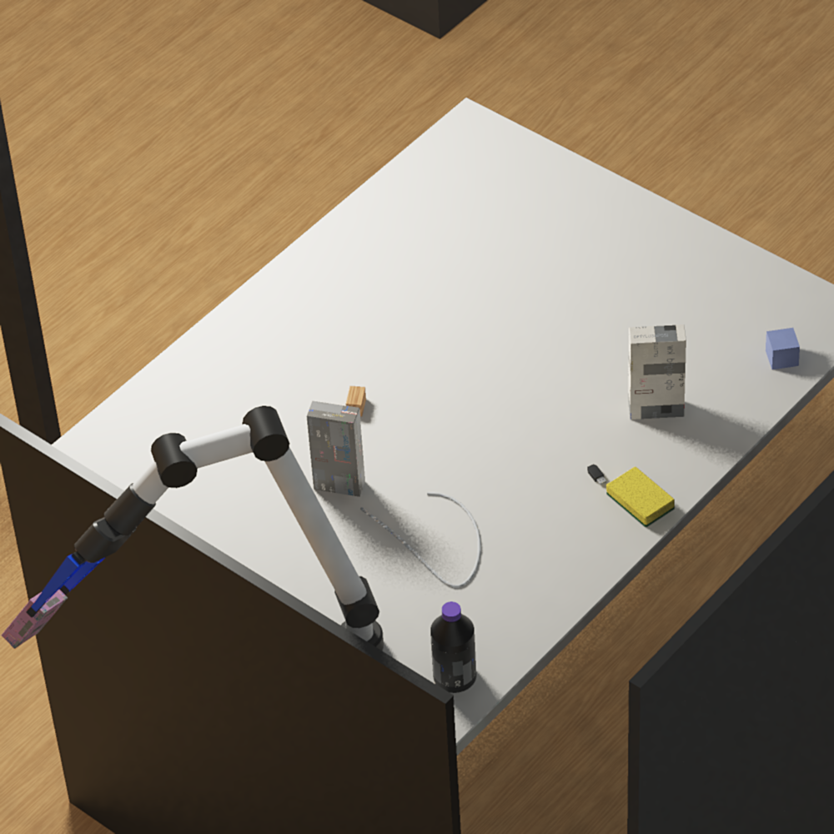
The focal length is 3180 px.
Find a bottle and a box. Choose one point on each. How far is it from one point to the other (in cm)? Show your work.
Bottle: at (453, 650), depth ≈ 489.7 cm
Box: at (336, 448), depth ≈ 519.0 cm
Difference across the image ≈ 36.0 cm
Depth difference = 519.0 − 489.7 = 29.3 cm
Straight-line distance = √(difference across the image² + depth difference²) = √(36.0² + 29.3²) = 46.4 cm
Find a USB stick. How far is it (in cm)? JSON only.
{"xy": [596, 474], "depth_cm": 526.3}
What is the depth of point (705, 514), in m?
6.412
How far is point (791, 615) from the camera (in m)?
4.719
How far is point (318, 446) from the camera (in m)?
5.198
